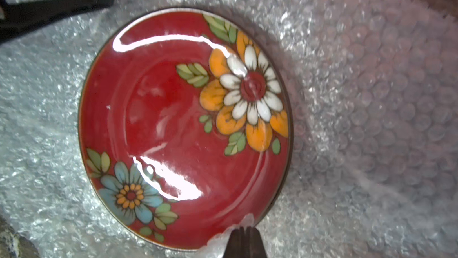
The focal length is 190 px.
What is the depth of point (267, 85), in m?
0.128
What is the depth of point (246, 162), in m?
0.138
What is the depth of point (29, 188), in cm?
18.3
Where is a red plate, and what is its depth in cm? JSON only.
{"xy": [184, 127], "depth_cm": 14.7}
